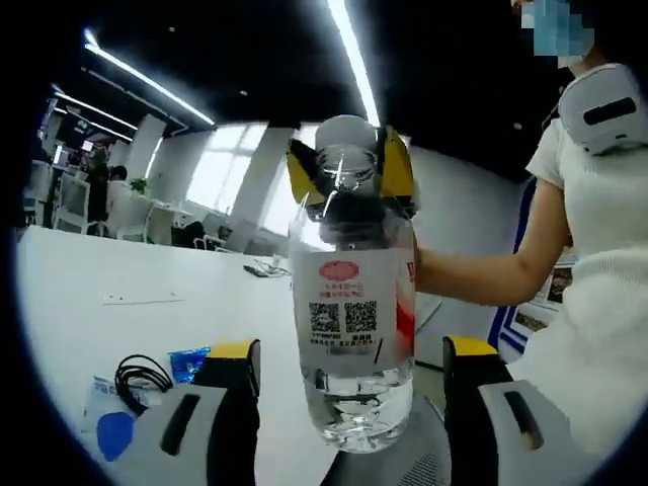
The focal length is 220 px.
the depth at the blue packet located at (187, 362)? 27 centimeters.
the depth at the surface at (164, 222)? 216 centimeters.
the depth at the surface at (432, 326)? 226 centimeters.
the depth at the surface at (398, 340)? 8 centimeters.
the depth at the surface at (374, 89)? 201 centimeters.
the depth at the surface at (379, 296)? 7 centimeters.
